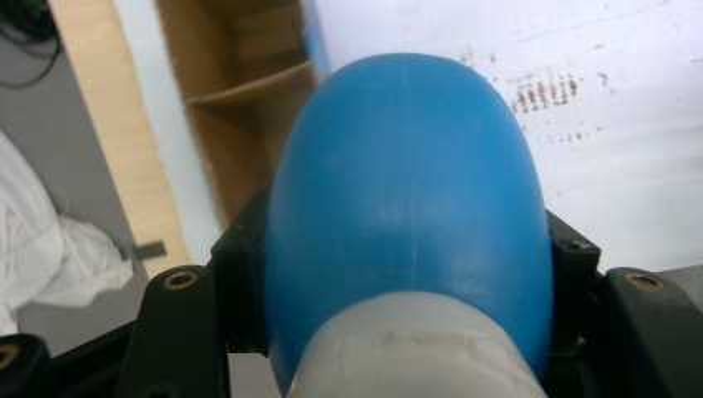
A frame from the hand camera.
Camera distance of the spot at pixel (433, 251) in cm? 6.5 centimeters.
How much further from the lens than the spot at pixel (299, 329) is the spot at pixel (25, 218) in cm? 107.1 centimeters.
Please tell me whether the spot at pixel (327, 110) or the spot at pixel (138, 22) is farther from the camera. The spot at pixel (138, 22).
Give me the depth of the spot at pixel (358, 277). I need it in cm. 6.6 centimeters.
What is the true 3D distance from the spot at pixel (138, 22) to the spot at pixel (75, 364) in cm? 46.3 centimeters.
